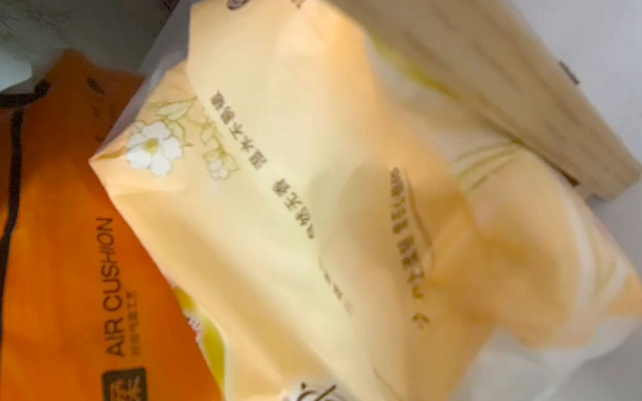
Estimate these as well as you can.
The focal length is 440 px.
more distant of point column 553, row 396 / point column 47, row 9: point column 47, row 9
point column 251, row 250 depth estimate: 11 centimetres
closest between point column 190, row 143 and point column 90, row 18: point column 190, row 143
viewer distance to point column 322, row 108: 11 centimetres
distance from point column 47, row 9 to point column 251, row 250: 35 centimetres
